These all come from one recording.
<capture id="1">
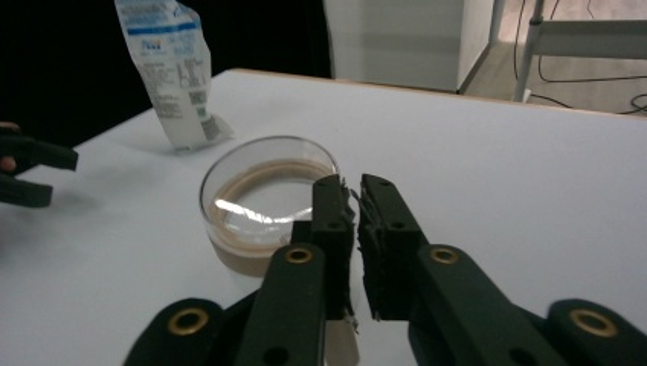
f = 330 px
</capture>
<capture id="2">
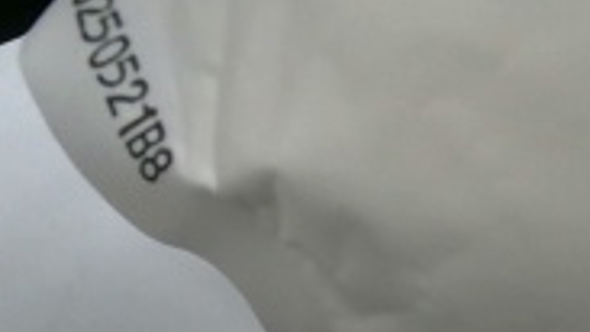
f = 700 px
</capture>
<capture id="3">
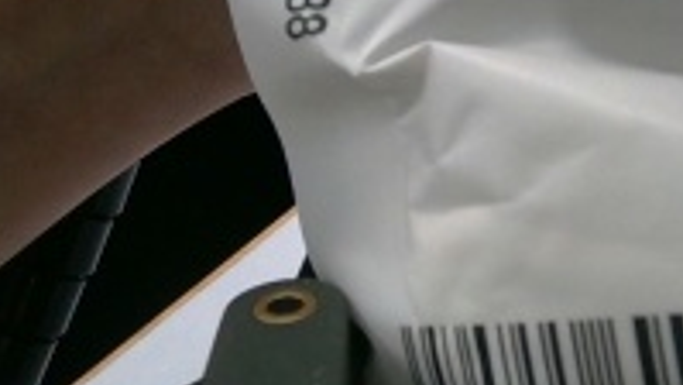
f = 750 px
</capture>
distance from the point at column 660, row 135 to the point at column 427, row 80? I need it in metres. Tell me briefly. About 0.025 metres.
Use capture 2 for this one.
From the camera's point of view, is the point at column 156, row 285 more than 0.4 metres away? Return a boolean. false
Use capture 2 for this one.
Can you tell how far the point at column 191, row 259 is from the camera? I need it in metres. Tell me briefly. It's roughly 0.227 metres from the lens.
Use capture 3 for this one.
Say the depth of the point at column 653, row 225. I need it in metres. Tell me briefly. 0.062 metres, roughly.
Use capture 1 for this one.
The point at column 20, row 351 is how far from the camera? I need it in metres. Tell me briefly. Estimated at 0.243 metres.
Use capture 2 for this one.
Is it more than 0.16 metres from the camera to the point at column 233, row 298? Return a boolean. true
